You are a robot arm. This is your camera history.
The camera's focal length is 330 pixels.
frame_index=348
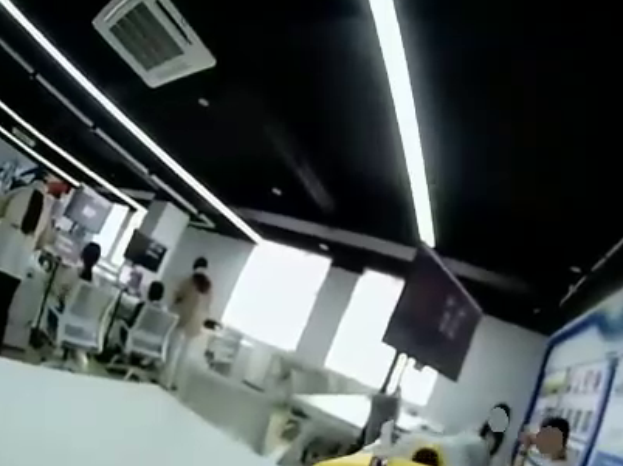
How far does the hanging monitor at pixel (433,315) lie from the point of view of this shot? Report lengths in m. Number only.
1.05

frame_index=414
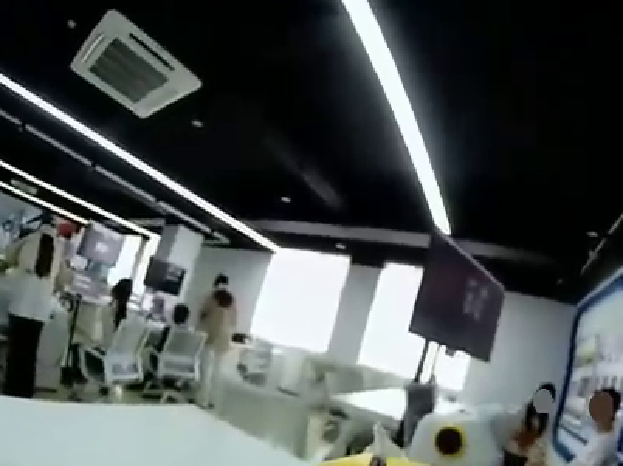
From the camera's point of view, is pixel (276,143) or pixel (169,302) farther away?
pixel (169,302)

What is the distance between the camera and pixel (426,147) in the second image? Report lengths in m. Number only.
2.08

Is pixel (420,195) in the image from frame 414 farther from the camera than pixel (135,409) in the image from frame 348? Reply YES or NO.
YES

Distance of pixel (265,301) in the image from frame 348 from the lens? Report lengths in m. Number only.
5.39

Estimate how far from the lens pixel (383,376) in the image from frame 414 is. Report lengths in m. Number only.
4.23

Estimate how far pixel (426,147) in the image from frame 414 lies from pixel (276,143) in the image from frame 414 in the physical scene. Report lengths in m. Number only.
1.53

